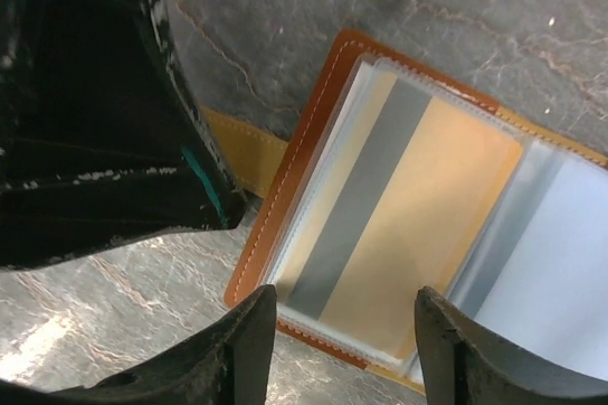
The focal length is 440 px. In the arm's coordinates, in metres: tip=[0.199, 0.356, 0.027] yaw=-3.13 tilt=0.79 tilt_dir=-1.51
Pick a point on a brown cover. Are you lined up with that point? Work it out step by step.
Brown cover: at (350, 45)
Where the gripper would land if lowered straight down: (344, 294)
Gap right in the image: about 0.002 m
Gap up in the image: about 0.084 m
Image right, in the arm's axes = (cos(yaw), sin(yaw)) = (cos(-3.13), sin(-3.13)) = (-1.000, -0.012)
Image up, in the arm's axes = (-sin(yaw), cos(yaw)) = (0.012, -1.000)
Move = gap right * image right + gap up * image up = 0.002 * (-1.000, -0.012) + 0.084 * (0.012, -1.000) = (-0.001, -0.084) m
Goal = tip + move = (0.199, 0.356) + (-0.001, -0.084) = (0.198, 0.272) m
Distance to move = sqrt((-0.001)^2 + (-0.084)^2) = 0.084 m
Lined up (within 0.02 m)? 0.084 >= 0.02, so no
